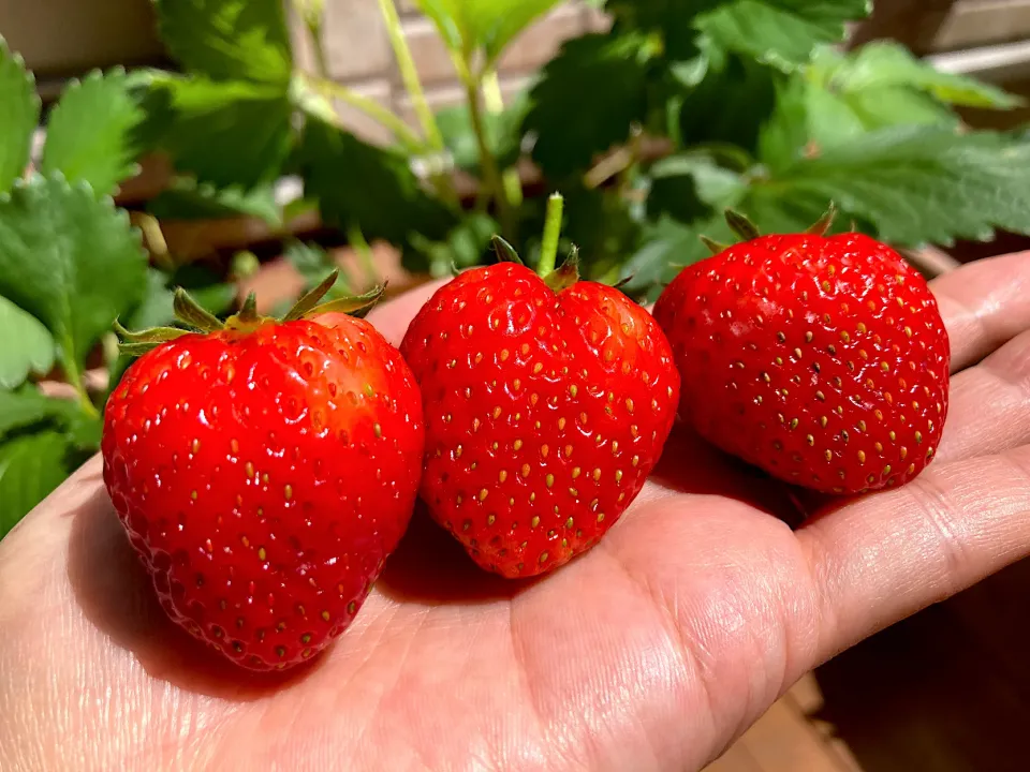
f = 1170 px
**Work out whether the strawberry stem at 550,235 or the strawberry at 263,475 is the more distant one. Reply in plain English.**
Ranking the strawberry stem at 550,235 and the strawberry at 263,475 by depth, the farther comes out as the strawberry stem.

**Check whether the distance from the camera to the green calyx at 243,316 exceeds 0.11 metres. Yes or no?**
yes

